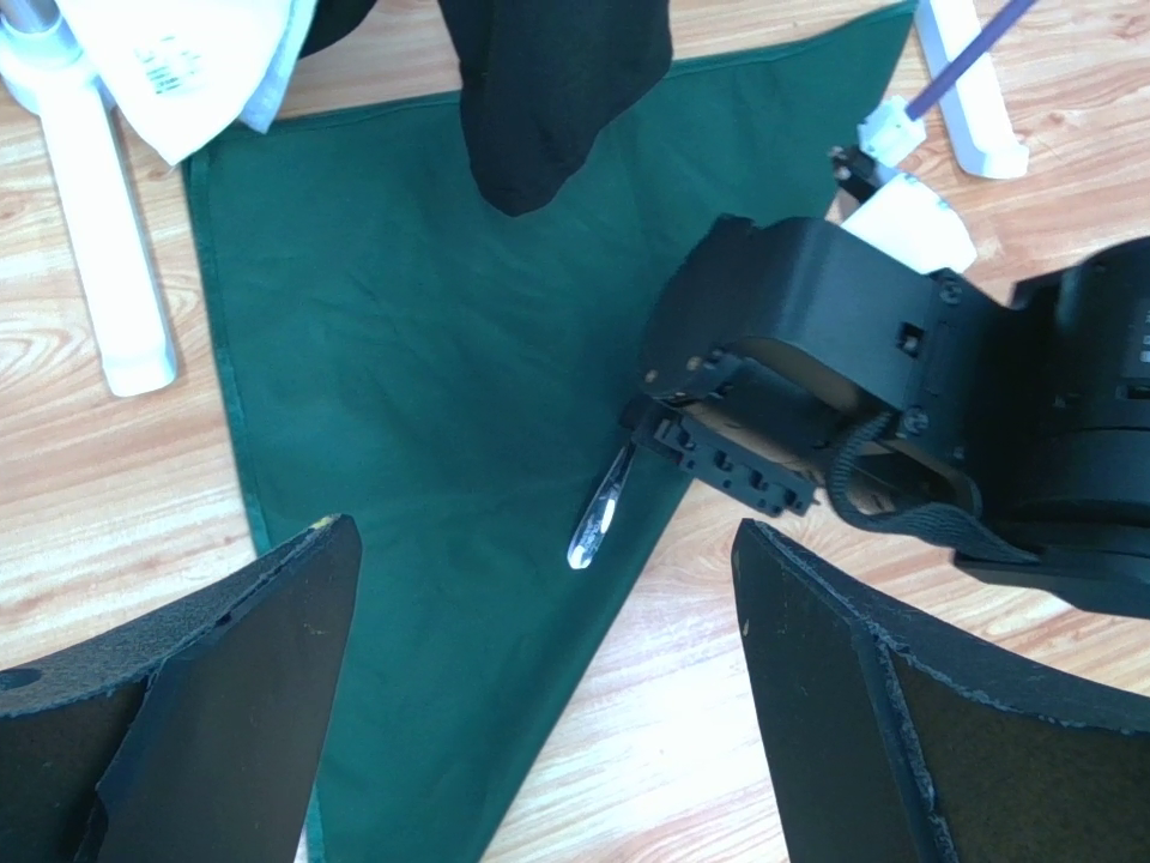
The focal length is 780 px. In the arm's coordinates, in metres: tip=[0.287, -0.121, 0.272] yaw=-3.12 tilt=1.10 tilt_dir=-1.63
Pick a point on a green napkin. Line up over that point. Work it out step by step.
Green napkin: at (428, 319)
Where the gripper would land: (468, 585)
Error right in the image: about -0.028 m
Error up in the image: about 0.142 m
Image right, in the arm's axes = (cos(yaw), sin(yaw)) = (cos(-3.12), sin(-3.12)) = (-1.000, -0.022)
Image up, in the arm's axes = (-sin(yaw), cos(yaw)) = (0.022, -1.000)
Move = error right * image right + error up * image up = -0.028 * (-1.000, -0.022) + 0.142 * (0.022, -1.000) = (0.031, -0.141) m
Goal = tip + move = (0.287, -0.121) + (0.031, -0.141) = (0.318, -0.262) m
Length of the move = sqrt(0.031^2 + (-0.141)^2) = 0.144 m
Lined up before the move (within 0.02 m)? 0.144 >= 0.02, so no
